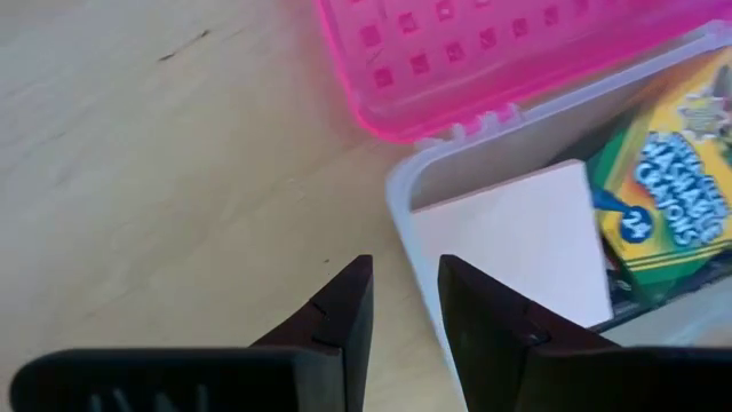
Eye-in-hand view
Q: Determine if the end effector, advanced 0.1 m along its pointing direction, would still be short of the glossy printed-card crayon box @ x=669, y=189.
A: No
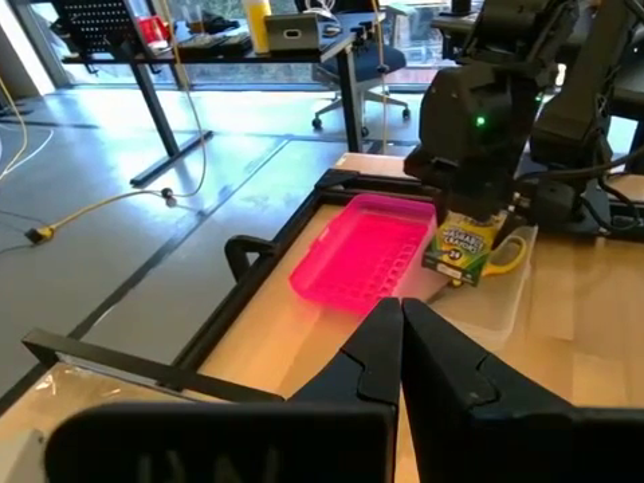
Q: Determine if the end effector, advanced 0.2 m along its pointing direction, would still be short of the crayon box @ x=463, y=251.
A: Yes
